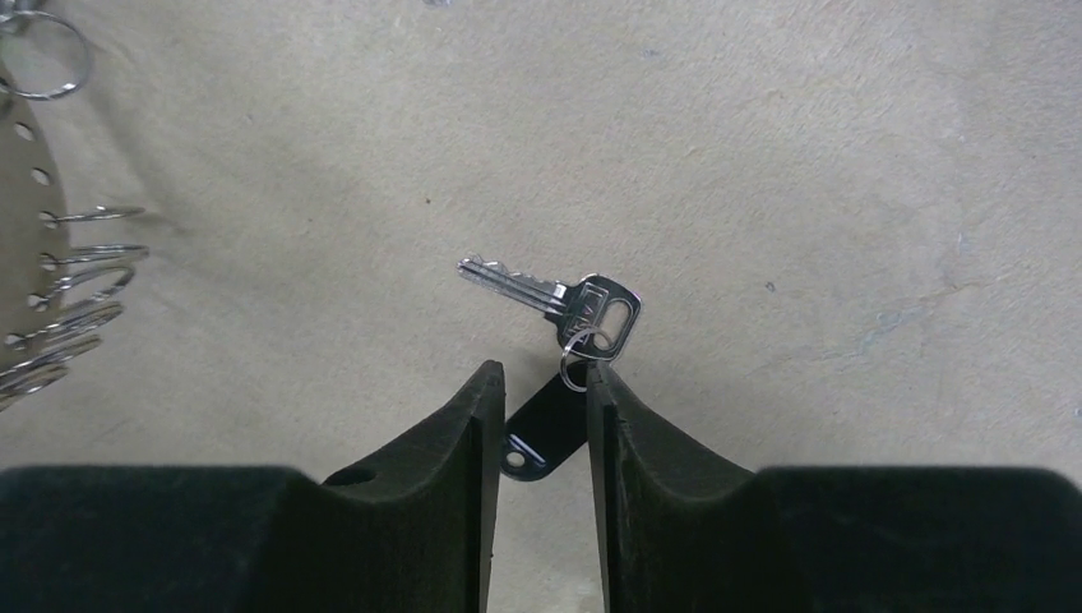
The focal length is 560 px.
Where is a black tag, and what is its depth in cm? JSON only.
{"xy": [546, 427], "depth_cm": 17.0}
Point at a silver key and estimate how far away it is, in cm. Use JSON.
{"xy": [576, 305], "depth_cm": 16.0}
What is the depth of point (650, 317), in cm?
16.1
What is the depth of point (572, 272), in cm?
15.8
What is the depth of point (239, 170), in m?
0.154
